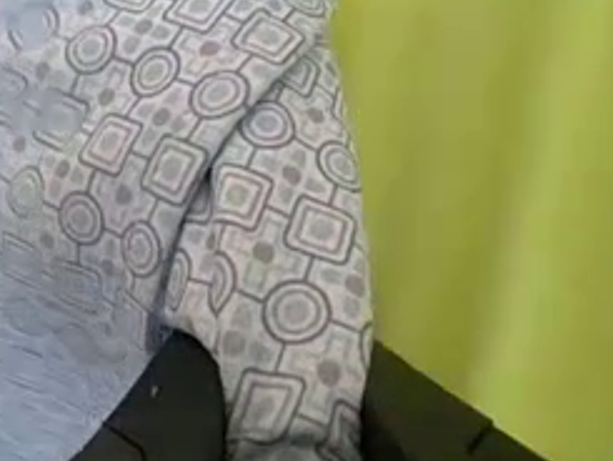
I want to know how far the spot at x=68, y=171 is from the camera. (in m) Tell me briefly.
Roughly 0.105 metres from the viewpoint.
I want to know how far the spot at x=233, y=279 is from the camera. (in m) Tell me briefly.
Roughly 0.091 metres from the viewpoint.
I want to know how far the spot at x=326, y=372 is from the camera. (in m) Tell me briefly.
Roughly 0.087 metres from the viewpoint.
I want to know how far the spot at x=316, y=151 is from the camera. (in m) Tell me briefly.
Roughly 0.097 metres from the viewpoint.
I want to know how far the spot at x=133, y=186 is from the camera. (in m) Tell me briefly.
Roughly 0.100 metres from the viewpoint.
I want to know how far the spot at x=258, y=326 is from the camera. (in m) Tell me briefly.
Roughly 0.089 metres from the viewpoint.
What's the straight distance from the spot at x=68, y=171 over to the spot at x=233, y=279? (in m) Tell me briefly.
Just about 0.031 metres.
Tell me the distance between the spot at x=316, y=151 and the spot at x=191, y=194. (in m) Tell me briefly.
Just about 0.016 metres.
